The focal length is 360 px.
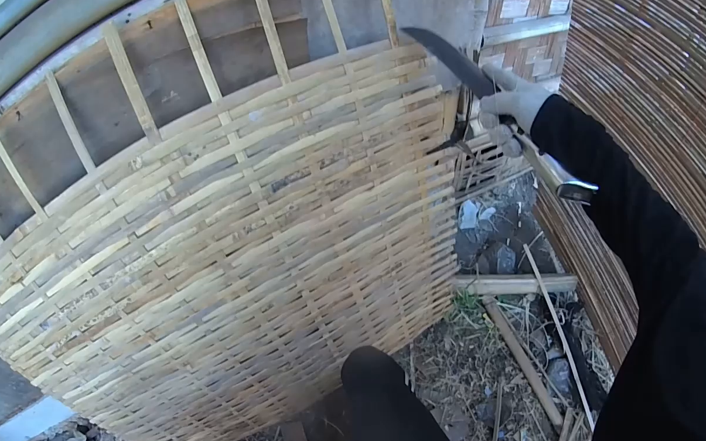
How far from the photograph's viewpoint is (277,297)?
66.0 centimetres

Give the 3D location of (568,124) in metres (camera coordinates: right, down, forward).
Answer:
(0.221, -0.107, 0.319)

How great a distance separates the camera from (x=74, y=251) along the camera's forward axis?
0.423 meters

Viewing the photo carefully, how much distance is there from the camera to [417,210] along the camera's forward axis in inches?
29.42

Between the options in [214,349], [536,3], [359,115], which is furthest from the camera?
[536,3]

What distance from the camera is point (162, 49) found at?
413 mm

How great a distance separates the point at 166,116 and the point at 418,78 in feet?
1.406

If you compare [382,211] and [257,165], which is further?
[382,211]

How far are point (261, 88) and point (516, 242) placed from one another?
3.199 feet

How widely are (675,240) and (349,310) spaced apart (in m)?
0.663

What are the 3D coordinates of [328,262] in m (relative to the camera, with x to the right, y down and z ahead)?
(-0.046, 0.081, 0.693)

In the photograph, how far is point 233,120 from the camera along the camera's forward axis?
0.479 meters

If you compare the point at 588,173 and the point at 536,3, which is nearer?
the point at 588,173

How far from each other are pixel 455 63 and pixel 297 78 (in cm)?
22.8

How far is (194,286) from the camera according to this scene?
56.0 centimetres

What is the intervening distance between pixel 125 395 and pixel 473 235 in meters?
1.105

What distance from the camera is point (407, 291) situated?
2.857ft

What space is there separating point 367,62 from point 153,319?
1.844 feet

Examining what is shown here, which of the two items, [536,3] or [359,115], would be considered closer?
[359,115]

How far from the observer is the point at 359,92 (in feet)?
1.836

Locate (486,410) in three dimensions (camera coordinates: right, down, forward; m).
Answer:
(0.384, 0.541, 0.882)

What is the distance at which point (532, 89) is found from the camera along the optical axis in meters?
0.361

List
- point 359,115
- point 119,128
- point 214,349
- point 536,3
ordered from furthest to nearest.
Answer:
1. point 536,3
2. point 214,349
3. point 359,115
4. point 119,128
